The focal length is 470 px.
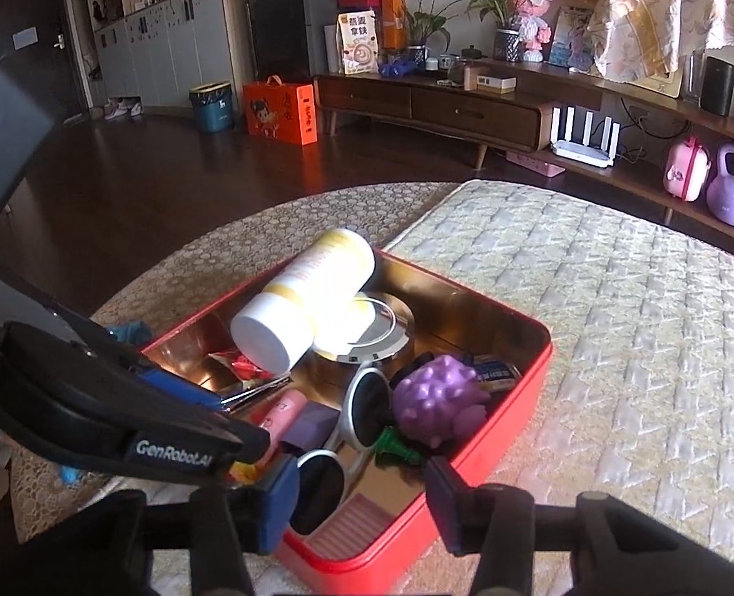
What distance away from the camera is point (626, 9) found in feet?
4.046

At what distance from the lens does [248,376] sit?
28.7 centimetres

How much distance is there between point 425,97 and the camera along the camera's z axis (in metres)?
1.814

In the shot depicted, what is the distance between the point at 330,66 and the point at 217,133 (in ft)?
2.908

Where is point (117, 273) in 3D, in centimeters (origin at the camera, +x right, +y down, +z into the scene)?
(-87.5, -10.8, 147.9)

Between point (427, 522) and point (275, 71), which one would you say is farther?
point (275, 71)

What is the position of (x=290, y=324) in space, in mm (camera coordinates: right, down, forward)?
(-43, 14, 259)

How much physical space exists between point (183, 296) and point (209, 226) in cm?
134.1

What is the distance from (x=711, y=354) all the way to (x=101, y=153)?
3.508 m

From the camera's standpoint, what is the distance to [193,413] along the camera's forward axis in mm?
137

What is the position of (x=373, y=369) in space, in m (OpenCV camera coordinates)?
(0.004, 0.041, 0.264)

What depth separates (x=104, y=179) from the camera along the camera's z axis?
2342 mm

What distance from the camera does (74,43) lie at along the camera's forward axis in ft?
11.908

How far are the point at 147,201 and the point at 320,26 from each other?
46.82 inches

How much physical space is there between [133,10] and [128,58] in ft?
1.482

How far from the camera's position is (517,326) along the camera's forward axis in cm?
27.0

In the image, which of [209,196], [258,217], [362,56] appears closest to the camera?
[258,217]

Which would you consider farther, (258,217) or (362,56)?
(362,56)

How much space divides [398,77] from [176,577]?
6.810 ft

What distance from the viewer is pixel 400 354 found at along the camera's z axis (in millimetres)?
297

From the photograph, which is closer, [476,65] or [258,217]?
[258,217]

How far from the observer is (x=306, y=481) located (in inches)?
8.55

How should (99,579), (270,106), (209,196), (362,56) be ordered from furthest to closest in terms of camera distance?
(270,106), (362,56), (209,196), (99,579)
